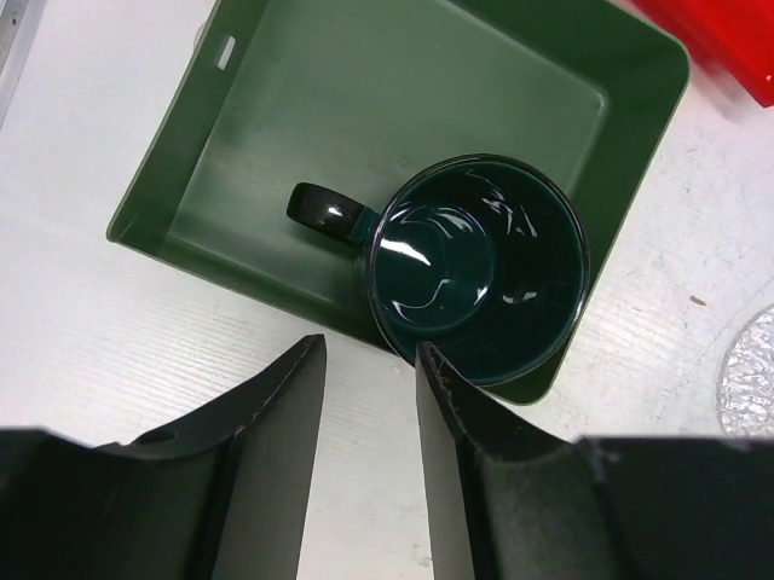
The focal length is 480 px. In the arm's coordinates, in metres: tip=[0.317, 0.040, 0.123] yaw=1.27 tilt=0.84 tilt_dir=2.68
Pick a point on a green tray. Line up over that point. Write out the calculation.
Green tray: pixel (345, 96)
Going straight down, the gripper lands at: (348, 324)
Gap right in the picture ≈ 0.001 m
Gap up in the picture ≈ 0.115 m
Picture right, in the arm's axes = (cos(yaw), sin(yaw)) = (cos(1.27), sin(1.27)) = (0.296, 0.955)
Picture up, in the arm's axes = (-sin(yaw), cos(yaw)) = (-0.955, 0.296)
Move = gap right × picture right + gap up × picture up = 0.001 × (0.296, 0.955) + 0.115 × (-0.955, 0.296) = (-0.110, 0.035) m
Goal = tip + move = (0.317, 0.040) + (-0.110, 0.035) = (0.207, 0.075) m
Length of the move = √((-0.110)² + 0.035²) = 0.115 m
Already lined up (within 0.02 m)? 0.115 ≥ 0.02, so no
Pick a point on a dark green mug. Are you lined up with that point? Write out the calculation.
Dark green mug: pixel (477, 253)
Going straight down, the gripper lands at: (348, 324)
Gap right in the picture ≈ 0.072 m
Gap up in the picture ≈ 0.035 m
Picture right, in the arm's axes = (cos(yaw), sin(yaw)) = (cos(1.27), sin(1.27)) = (0.296, 0.955)
Picture up, in the arm's axes = (-sin(yaw), cos(yaw)) = (-0.955, 0.296)
Move = gap right × picture right + gap up × picture up = 0.072 × (0.296, 0.955) + 0.035 × (-0.955, 0.296) = (-0.012, 0.079) m
Goal = tip + move = (0.317, 0.040) + (-0.012, 0.079) = (0.305, 0.119) m
Length of the move = √((-0.012)² + 0.079²) = 0.080 m
Lined up (within 0.02 m)? 0.080 ≥ 0.02, so no
